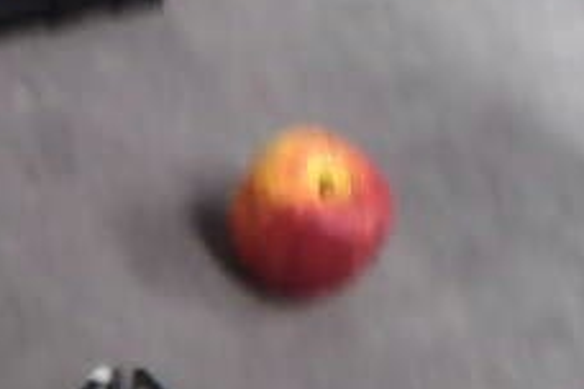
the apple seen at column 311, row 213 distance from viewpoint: 50.6 centimetres
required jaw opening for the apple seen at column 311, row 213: 6.6 centimetres
